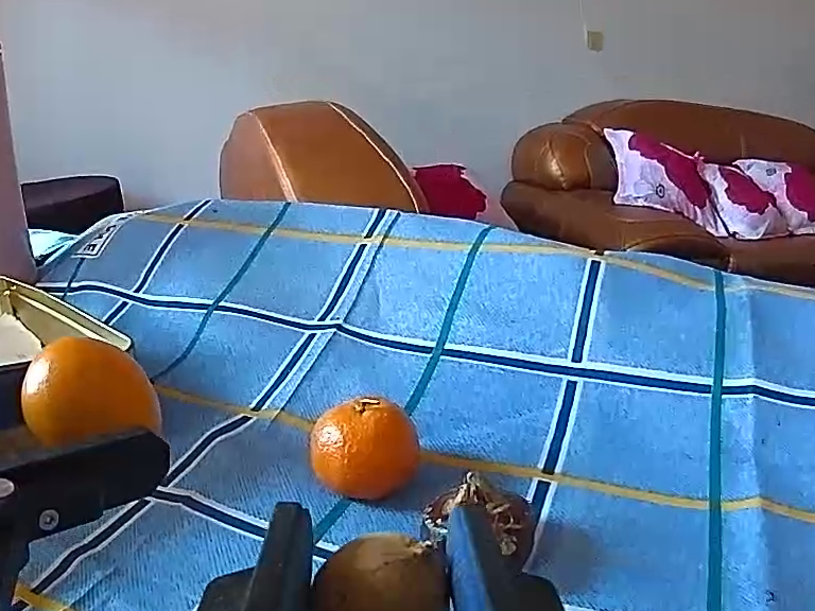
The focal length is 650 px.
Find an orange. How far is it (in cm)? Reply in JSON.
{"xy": [363, 444], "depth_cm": 26.4}
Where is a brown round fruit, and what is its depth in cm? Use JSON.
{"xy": [380, 597], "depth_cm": 10.8}
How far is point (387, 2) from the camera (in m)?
2.32
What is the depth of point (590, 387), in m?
0.33
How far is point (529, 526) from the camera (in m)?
0.23
